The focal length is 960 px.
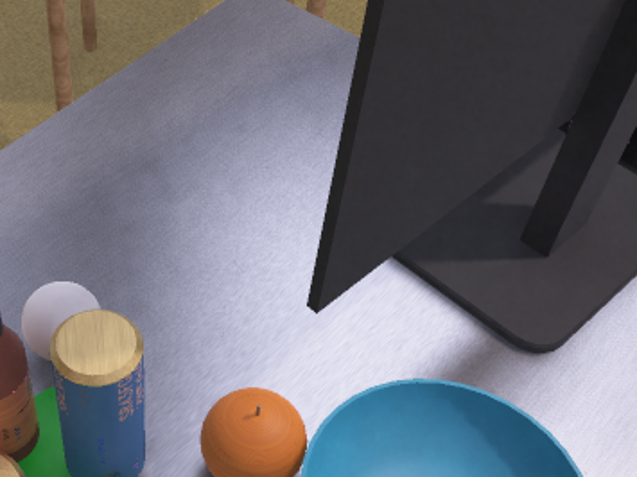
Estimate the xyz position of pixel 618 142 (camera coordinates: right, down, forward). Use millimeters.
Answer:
(208, -66, 729)

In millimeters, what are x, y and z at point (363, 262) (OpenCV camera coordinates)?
(25, 14, 565)

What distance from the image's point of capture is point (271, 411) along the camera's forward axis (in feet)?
1.94

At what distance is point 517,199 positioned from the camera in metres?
0.82

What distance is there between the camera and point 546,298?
754mm

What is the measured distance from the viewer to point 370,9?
1.356 ft

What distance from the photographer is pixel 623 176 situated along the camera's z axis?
0.86 meters

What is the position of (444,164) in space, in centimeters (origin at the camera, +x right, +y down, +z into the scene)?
(7.0, -4.2, 56.9)

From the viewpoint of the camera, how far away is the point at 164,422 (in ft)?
2.12

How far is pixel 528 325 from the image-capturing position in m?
0.73

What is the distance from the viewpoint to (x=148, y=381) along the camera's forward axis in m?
0.67

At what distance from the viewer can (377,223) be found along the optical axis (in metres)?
0.55
